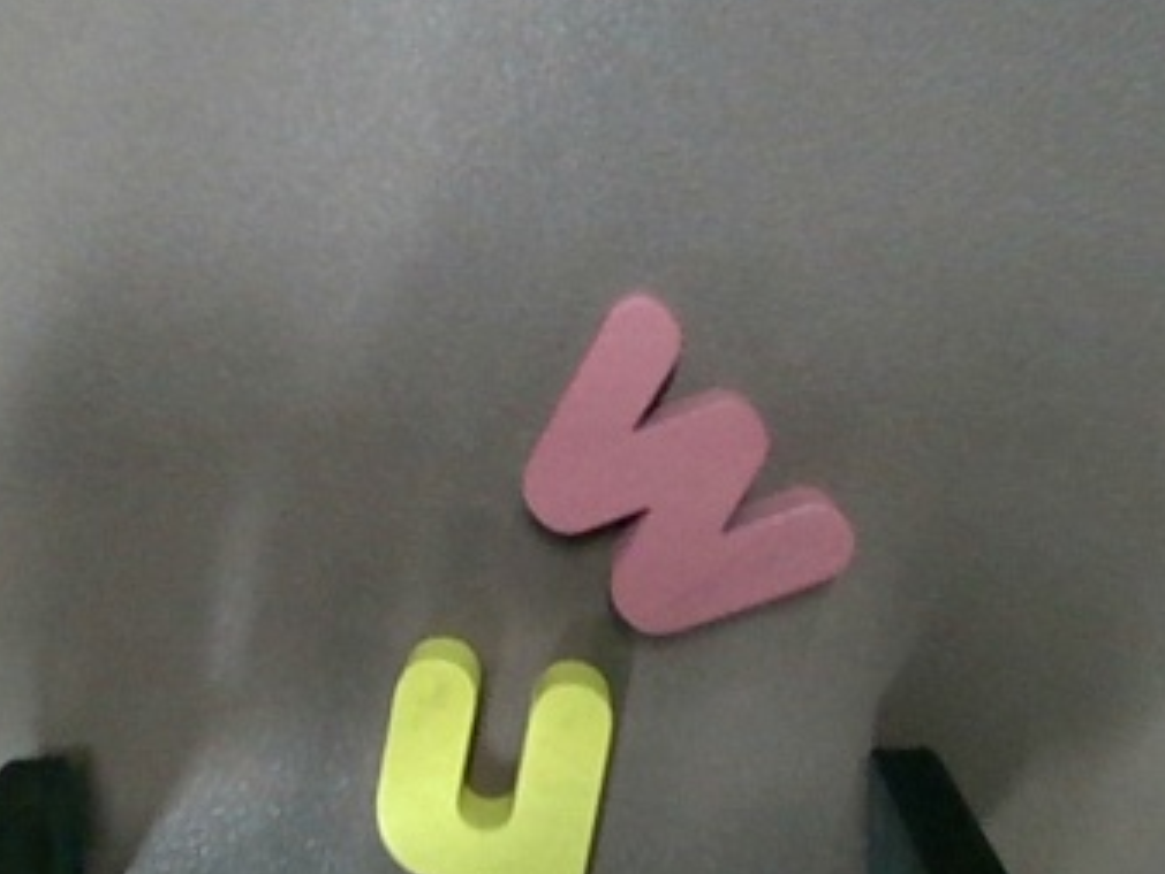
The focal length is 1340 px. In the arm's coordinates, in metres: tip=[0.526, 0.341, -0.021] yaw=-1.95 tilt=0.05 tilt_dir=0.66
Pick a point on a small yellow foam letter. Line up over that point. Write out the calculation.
Small yellow foam letter: pixel (523, 848)
Spot straight below the gripper: (475, 771)
Error right in the picture: about 0.007 m
Error up in the picture: about 0.003 m
Picture right, in the arm's axes = (cos(yaw), sin(yaw)) = (cos(-1.95), sin(-1.95)) = (-0.370, -0.929)
Picture up, in the arm's axes = (-sin(yaw), cos(yaw)) = (0.929, -0.370)
Move = error right * picture right + error up * picture up = 0.007 * (-0.370, -0.929) + 0.003 * (0.929, -0.370) = (0.000, -0.008) m
Target = tip + move = (0.526, 0.341) + (0.000, -0.008) = (0.526, 0.333) m
Length of the move = sqrt(0.000^2 + (-0.008)^2) = 0.008 m
Already lined up (within 0.02 m)? 0.008 < 0.02, so yes
